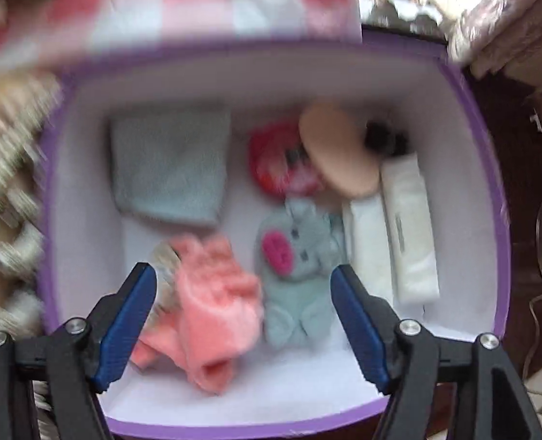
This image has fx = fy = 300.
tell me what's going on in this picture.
a two-fingered gripper with blue pads is held over a white box with a purple rim. inside are a folded grey cloth, a crumpled pink cloth, a grey plush toy, two long white packs and a few small items including a red one and a tan oval one. there's some checkered fabric outside the box at the top.

Is the purple box at column 481, row 158 nearer than 43 cm to the camera or not? Write 1 for yes and 0 for no.
1

Camera-to-spot at column 16, row 184 range? Use cm.
The spot at column 16, row 184 sits about 13.3 cm away.

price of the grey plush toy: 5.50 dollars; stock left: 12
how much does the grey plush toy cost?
the grey plush toy costs 5.50 dollars.

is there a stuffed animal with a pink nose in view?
yes, there's a grey one with a bright pink nose.

How far do you reckon the spot at column 79, row 157 is from the purple box at column 481, row 158? Use cm.
approx 31.4 cm

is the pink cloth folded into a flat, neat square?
no, it's crumpled.

Could you work out the distance between the spot at column 486, row 93 and the spot at column 147, row 177? Use cm.
I get 133.2 cm.

